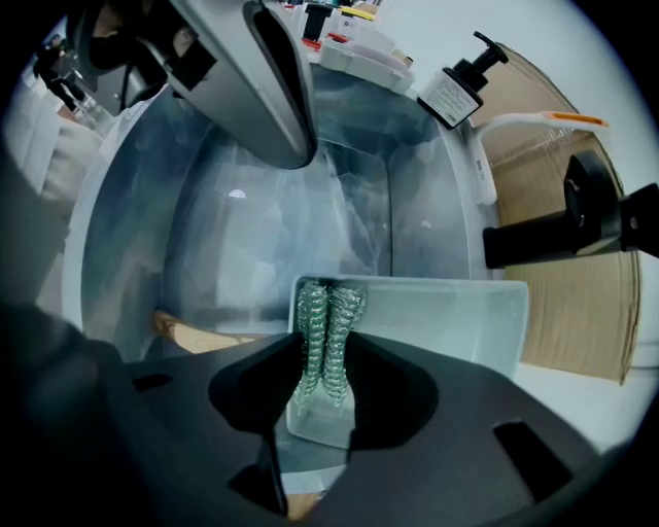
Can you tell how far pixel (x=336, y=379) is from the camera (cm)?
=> 9 centimetres
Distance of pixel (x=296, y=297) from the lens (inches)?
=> 5 inches
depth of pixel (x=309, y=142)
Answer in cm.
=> 7 centimetres
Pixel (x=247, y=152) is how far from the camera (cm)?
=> 20 centimetres
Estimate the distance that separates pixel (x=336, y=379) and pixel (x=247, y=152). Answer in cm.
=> 30 centimetres
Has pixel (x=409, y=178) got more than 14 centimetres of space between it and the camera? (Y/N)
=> Y
